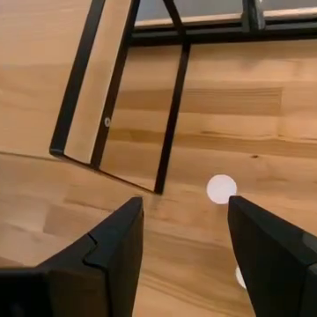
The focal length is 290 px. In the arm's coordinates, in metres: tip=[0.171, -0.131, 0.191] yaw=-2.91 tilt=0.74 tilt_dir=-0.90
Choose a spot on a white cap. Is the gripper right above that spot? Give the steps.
White cap: pixel (222, 187)
Spot straight below the gripper: (247, 233)
Gap right in the picture: about -0.013 m
Gap up in the picture: about 0.038 m
Picture right, in the arm's axes = (cos(yaw), sin(yaw)) = (cos(-2.91), sin(-2.91)) = (-0.973, -0.230)
Picture up, in the arm's axes = (-sin(yaw), cos(yaw)) = (0.230, -0.973)
Move = gap right * picture right + gap up * picture up = -0.013 * (-0.973, -0.230) + 0.038 * (0.230, -0.973) = (0.021, -0.034) m
New position = tip + move = (0.171, -0.131) + (0.021, -0.034) = (0.192, -0.165) m
Distance to move = sqrt(0.021^2 + (-0.034)^2) = 0.040 m
Lined up (within 0.02 m)? 0.040 >= 0.02, so no
